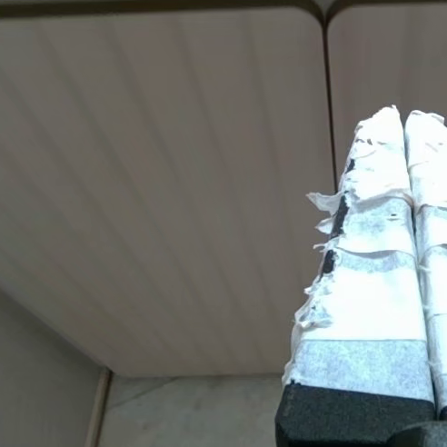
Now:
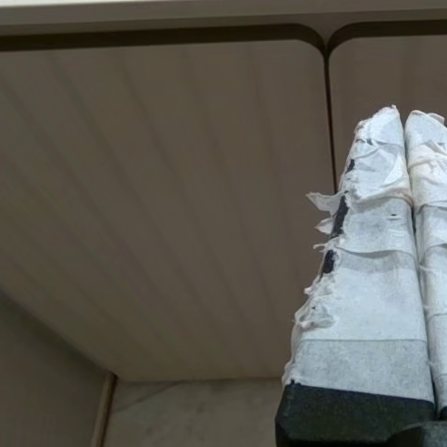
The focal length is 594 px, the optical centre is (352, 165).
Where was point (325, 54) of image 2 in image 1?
[324, 24]
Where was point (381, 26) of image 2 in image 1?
out of view
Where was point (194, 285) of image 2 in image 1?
[191, 276]
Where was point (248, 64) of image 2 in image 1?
[244, 36]
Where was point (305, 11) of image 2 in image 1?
out of view
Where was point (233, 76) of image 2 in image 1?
[228, 50]
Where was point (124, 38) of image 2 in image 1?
[115, 8]
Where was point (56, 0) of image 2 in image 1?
out of view
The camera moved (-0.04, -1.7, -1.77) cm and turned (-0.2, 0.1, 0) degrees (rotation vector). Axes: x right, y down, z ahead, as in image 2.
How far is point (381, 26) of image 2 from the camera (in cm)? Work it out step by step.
Same point in image 1: out of view, so can't triangulate
Depth by eye ≈ 40.2 cm
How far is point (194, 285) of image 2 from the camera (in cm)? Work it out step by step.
Same point in image 1: (191, 276)
Lens distortion: small
Without the rotation = (191, 276) rotated by (0.2, -0.1, 0) degrees = (190, 274)
Parallax in y = 274 - 285 = -11 px
Pixels from centre = 274 - 165 = 109 px
Depth = (focal length × move down - pixels from centre × move ahead) / parallax = (594 × (-1.7) - 109 × (-1.77)) / (-11) = (-1009.8 - (-192.93)) / (-11) = -816.87 / (-11) = 74.3 cm
